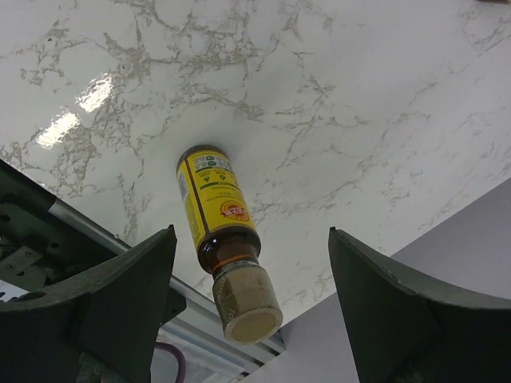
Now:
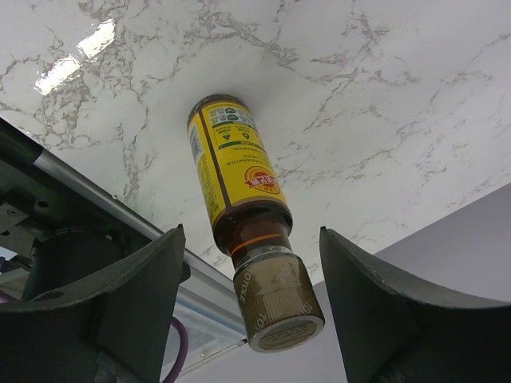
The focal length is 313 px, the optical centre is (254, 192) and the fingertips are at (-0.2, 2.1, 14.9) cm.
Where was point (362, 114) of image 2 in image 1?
[325, 152]
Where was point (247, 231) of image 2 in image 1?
[223, 251]
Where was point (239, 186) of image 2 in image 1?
[216, 216]
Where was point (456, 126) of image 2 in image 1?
[409, 157]
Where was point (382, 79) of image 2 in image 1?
[336, 123]
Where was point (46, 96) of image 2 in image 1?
[61, 156]
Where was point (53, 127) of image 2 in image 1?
[66, 179]
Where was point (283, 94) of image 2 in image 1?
[254, 141]
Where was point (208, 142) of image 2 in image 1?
[192, 184]
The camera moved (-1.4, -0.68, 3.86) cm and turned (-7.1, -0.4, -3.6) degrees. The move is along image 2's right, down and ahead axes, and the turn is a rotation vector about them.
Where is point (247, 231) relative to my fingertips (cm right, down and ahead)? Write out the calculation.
Match in image 1: (223, 251)
Lens distortion: small
With the camera's turn undone = (223, 251) rotated by (7.1, 0.4, 3.6) degrees = (223, 210)
Parallax in x = 223 - 247 = -24 px
Pixels from centre = 223 - 254 = -31 px
Depth = (focal length * move right - pixels from centre * move ahead) / parallax = (313 * (-1.4) - (-31) * 3.86) / (-24) = (-438.2 - (-119.66)) / (-24) = -318.54 / (-24) = 13.3 cm
Right of the camera = (x - centre x) * depth / focal length = (247 - 254) * 13.3 / 313 = -0.3 cm
Down from the camera = (y - centre y) * depth / focal length = (231 - 192) * 13.3 / 313 = 1.7 cm
From the fingertips = (right, down, depth) - fingertips = (-0.3, 1.7, 13.3) - (-0.2, 2.1, 14.9) = (-0.1, -0.4, -1.6) cm
Between the fingers? maybe
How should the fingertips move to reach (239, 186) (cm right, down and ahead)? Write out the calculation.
Match in image 1: (216, 216)
Lens distortion: small
With the camera's turn undone = (216, 216) rotated by (7.1, 0.4, 3.6) degrees = (218, 175)
Parallax in x = 218 - 239 = -21 px
Pixels from centre = 218 - 254 = -36 px
Depth = (focal length * move right - pixels from centre * move ahead) / parallax = (313 * (-1.4) - (-36) * 3.86) / (-21) = (-438.2 - (-138.96)) / (-21) = -299.24 / (-21) = 14.2 cm
Right of the camera = (x - centre x) * depth / focal length = (239 - 254) * 14.2 / 313 = -0.7 cm
Down from the camera = (y - centre y) * depth / focal length = (186 - 192) * 14.2 / 313 = -0.3 cm
From the fingertips = (right, down, depth) - fingertips = (-0.7, -0.3, 14.2) - (-0.2, 2.1, 14.9) = (-0.5, -2.4, -0.7) cm
Between the fingers? no
